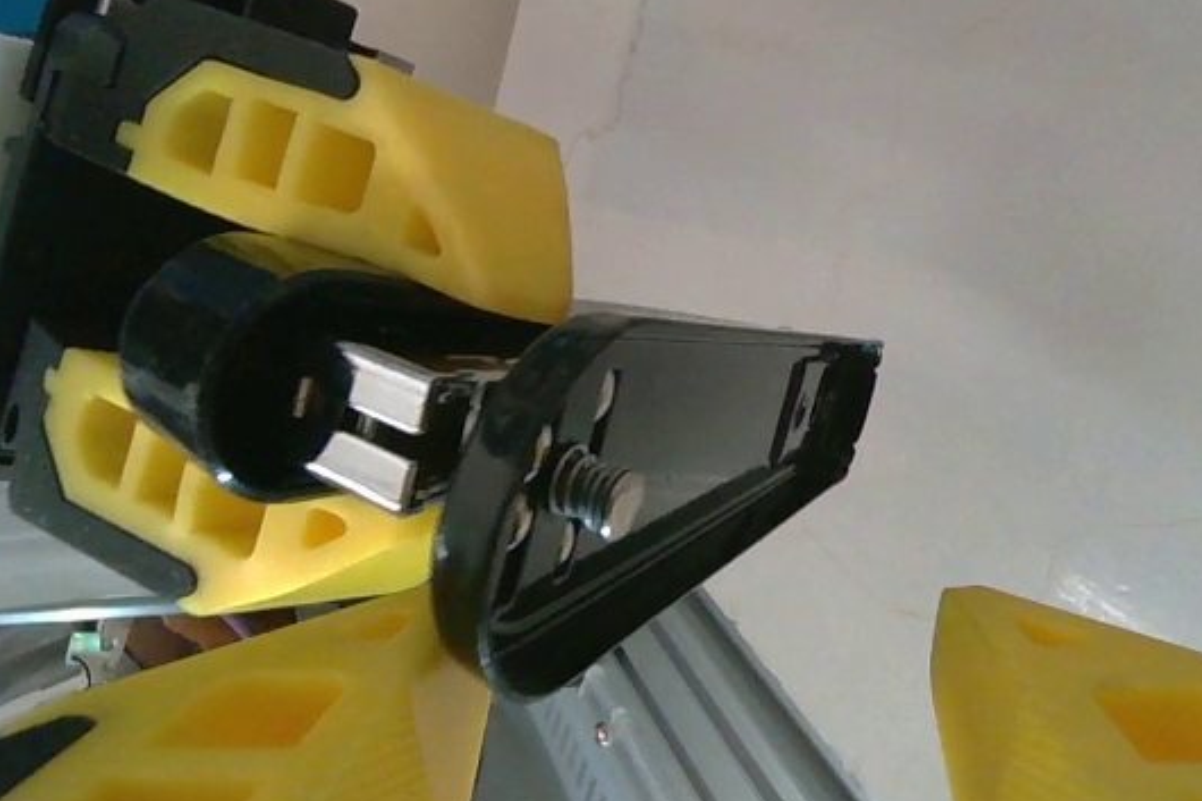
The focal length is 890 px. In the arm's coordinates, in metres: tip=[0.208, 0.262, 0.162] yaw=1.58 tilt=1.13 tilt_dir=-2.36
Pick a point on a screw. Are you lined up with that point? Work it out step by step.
Screw: at (622, 500)
Spot straight below the gripper: (713, 625)
Gap right in the picture ≈ 0.009 m, after correcting for the viewing angle (in raw pixels, the point is left of the landing spot)
Gap up in the picture ≈ 0.013 m
Picture right, in the arm's axes = (cos(yaw), sin(yaw)) = (cos(1.58), sin(1.58)) = (-0.009, 1.000)
Picture up, in the arm's axes = (-sin(yaw), cos(yaw)) = (-1.000, -0.009)
Move = gap right × picture right + gap up × picture up = 0.009 × (-0.009, 1.000) + 0.013 × (-1.000, -0.009) = (-0.013, 0.009) m
Target = tip + move = (0.208, 0.262) + (-0.013, 0.009) = (0.195, 0.271) m
Length of the move = √((-0.013)² + 0.009²) = 0.016 m
Lined up (within 0.02 m)? 0.016 < 0.02, so yes
